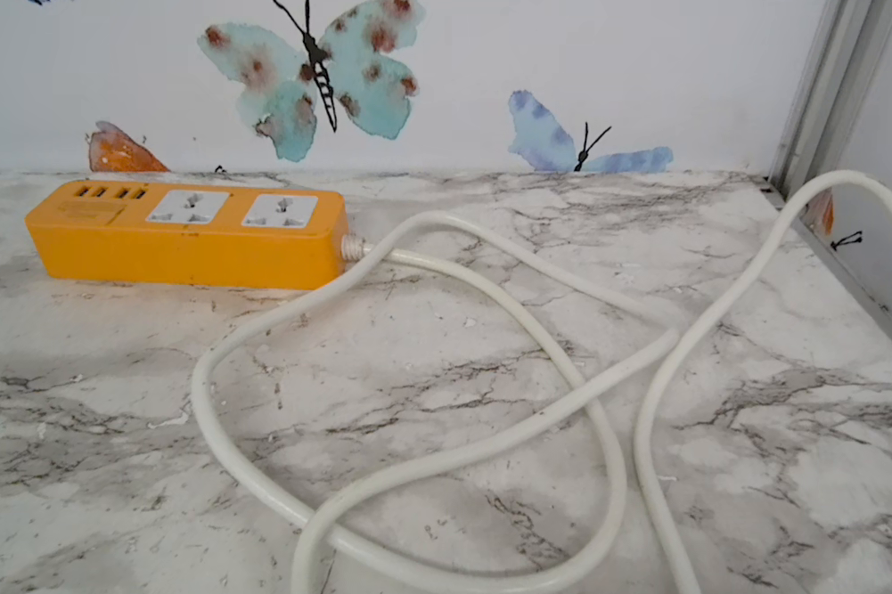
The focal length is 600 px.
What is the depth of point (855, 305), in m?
0.34
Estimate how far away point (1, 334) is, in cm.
29.0
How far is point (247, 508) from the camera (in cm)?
22.5
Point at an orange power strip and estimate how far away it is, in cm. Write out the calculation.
Location: (191, 234)
Endpoints: (26, 227), (349, 240)
Apparent size = √((349 - 26)² + (240 - 227)²) = 323 px
Physical size ≈ 16.4 cm
Depth = focal length × physical size / apparent size = 600 × 16.4 / 323 = 30.5 cm
